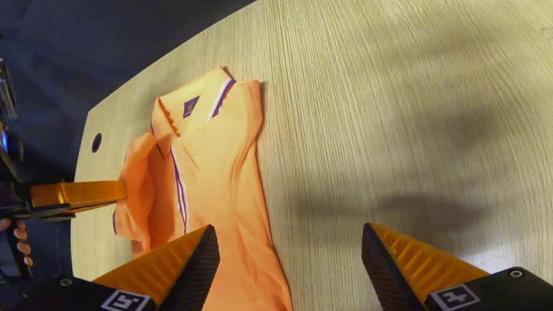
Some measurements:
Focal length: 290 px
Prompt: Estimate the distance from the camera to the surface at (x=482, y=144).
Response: 183 mm.

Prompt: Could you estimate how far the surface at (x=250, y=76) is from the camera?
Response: 356 mm.

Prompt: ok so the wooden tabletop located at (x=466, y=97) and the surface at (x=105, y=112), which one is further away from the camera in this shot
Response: The surface at (x=105, y=112).

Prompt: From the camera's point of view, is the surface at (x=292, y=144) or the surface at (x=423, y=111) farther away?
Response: The surface at (x=292, y=144).

